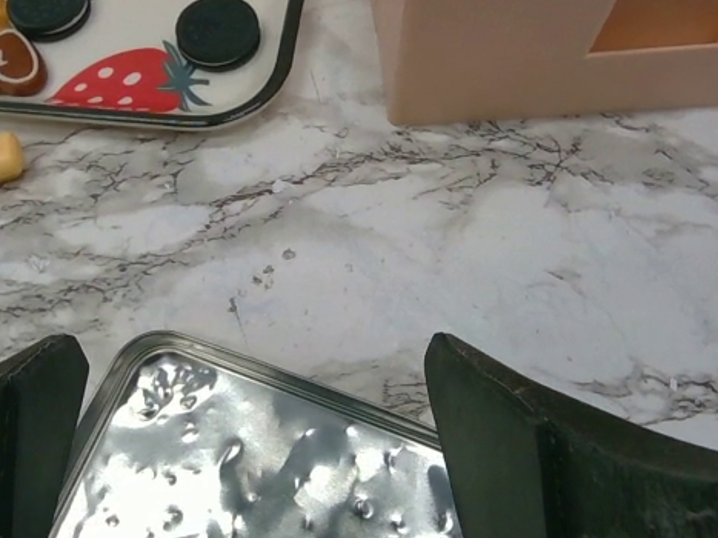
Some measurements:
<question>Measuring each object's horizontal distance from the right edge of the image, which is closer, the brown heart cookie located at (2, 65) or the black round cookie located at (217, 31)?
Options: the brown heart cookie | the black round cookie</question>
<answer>the black round cookie</answer>
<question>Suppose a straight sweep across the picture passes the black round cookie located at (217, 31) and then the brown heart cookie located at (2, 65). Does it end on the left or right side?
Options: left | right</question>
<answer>left</answer>
